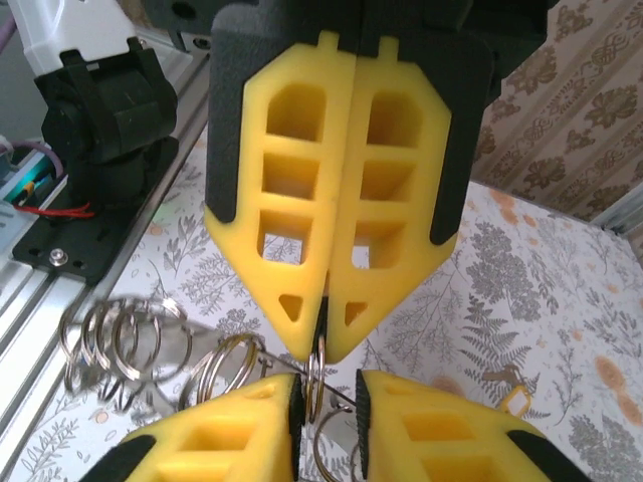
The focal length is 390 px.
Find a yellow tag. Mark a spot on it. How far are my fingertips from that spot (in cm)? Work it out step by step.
Where the fingertips would meet: at (329, 390), depth ≈ 9.3 cm
Yellow tag: at (516, 402), depth ≈ 39.4 cm
Forward = object depth - fingertip depth = 39.4 - 9.3 = 30.1 cm
Right of the fingertips ≈ 19.4 cm
Down from the fingertips ≈ 12.8 cm
Distance = sqrt(forward^2 + right^2 + down^2) = sqrt(30.1^2 + 19.4^2 + 12.8^2) = 38.0 cm
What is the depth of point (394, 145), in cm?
8.5
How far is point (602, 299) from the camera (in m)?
0.545
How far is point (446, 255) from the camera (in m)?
0.081
